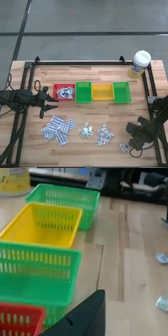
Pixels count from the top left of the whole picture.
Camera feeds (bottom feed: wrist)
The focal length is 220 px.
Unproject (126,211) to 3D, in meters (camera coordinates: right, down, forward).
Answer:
(0.122, -0.117, 0.615)

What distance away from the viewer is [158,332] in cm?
28.7

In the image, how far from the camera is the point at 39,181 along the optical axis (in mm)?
706

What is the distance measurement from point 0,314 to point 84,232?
28.9 cm

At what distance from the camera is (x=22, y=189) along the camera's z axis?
0.636 metres

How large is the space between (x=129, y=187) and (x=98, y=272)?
43.1 centimetres

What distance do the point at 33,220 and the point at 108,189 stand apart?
0.303 metres

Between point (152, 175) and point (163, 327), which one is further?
point (152, 175)

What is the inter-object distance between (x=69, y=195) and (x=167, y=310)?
1.251 ft

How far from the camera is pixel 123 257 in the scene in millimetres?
431

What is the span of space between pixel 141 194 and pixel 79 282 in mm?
432

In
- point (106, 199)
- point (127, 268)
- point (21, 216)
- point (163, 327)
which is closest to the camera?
point (163, 327)

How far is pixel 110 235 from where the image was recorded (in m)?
0.496

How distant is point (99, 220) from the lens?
21.87 inches

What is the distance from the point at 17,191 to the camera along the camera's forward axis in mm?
627

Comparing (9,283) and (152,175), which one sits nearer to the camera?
(9,283)

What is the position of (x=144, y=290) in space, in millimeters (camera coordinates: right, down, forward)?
(104, 65, 356)

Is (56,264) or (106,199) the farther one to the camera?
(106,199)

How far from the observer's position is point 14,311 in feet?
0.820

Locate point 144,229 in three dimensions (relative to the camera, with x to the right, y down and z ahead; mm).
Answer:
(153, -56, 531)

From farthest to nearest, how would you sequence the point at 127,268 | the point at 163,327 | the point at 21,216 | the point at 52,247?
the point at 21,216
the point at 127,268
the point at 52,247
the point at 163,327

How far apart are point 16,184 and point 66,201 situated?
0.480ft

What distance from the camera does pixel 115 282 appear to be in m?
0.368
